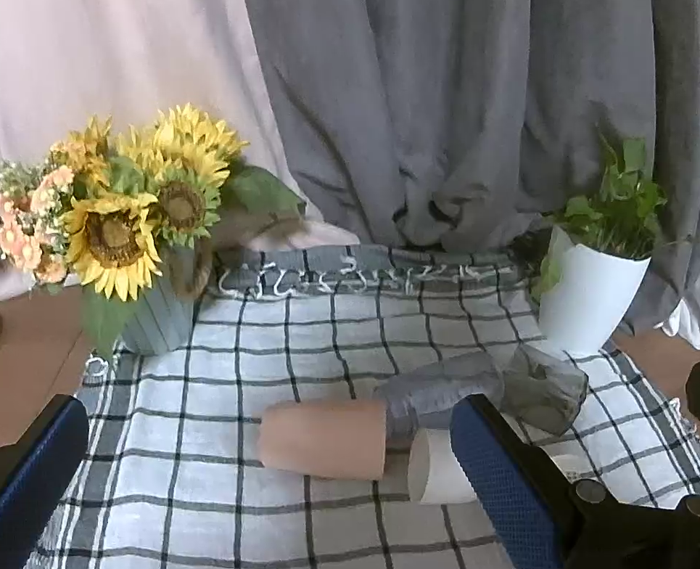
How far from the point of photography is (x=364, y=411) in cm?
36.4

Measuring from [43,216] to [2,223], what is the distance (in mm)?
57

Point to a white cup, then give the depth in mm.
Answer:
[442, 476], 331 mm

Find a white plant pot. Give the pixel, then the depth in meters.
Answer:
(590,298), 0.489 meters

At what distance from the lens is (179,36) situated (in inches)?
16.83

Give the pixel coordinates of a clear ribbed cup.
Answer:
(442,393)

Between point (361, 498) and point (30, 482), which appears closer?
point (30, 482)

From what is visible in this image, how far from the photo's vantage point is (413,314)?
594mm

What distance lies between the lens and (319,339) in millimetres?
545

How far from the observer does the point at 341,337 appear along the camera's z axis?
0.551 m

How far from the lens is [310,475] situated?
37.3cm

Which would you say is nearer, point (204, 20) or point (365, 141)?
point (204, 20)

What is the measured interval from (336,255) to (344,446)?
0.339 m

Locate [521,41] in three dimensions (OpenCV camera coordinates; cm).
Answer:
(21.4, -27.6, 43.9)

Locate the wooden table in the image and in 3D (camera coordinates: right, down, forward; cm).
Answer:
(14,367), at (-42.3, 11.3, 44.5)

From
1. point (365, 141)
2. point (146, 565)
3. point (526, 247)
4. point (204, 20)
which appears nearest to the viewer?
point (146, 565)

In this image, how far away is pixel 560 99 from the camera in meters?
0.527

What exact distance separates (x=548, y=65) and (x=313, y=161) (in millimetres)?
369

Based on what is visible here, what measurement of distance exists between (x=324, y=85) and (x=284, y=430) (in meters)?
0.387

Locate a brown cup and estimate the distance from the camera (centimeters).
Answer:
(322, 437), 35.5 centimeters

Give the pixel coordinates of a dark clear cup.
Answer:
(547, 389)

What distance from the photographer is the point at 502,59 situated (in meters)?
0.450

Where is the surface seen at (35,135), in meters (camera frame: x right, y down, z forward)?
(-0.383, -0.188, 0.430)
